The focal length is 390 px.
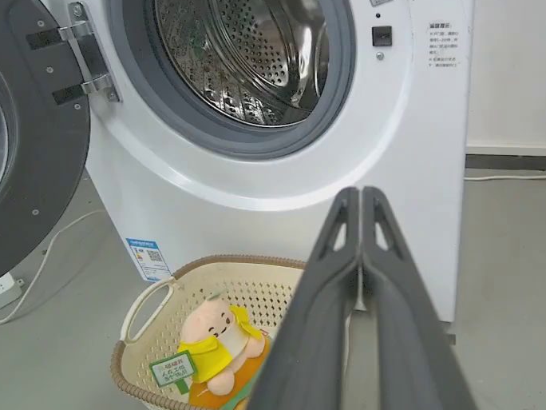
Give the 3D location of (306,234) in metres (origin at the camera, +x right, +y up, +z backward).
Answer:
(0.051, -0.044, -0.609)

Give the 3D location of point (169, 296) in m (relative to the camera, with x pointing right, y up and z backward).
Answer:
(-0.155, -0.139, -0.658)

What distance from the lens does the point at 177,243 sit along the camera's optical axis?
0.747m

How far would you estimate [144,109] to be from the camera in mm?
619

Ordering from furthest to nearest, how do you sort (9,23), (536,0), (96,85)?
(536,0), (96,85), (9,23)

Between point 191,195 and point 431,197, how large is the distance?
1.219ft

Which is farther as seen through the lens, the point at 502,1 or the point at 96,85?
the point at 502,1

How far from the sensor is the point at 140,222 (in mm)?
752

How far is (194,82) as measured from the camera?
2.217 feet

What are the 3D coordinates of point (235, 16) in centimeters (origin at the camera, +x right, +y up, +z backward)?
(-7.5, 37.3, -78.0)

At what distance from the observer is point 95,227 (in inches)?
45.46

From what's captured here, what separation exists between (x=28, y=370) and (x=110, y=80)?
1.772ft

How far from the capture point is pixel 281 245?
646 mm

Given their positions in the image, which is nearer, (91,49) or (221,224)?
(91,49)

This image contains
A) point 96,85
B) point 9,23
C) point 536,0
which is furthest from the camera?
point 536,0

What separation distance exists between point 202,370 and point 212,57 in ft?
1.708

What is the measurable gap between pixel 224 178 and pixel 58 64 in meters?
0.259

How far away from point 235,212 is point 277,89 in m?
0.393

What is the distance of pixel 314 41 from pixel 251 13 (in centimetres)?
13.8

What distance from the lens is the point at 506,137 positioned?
2.971ft

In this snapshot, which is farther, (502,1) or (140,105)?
(502,1)

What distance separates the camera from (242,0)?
778 mm

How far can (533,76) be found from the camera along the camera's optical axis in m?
0.797
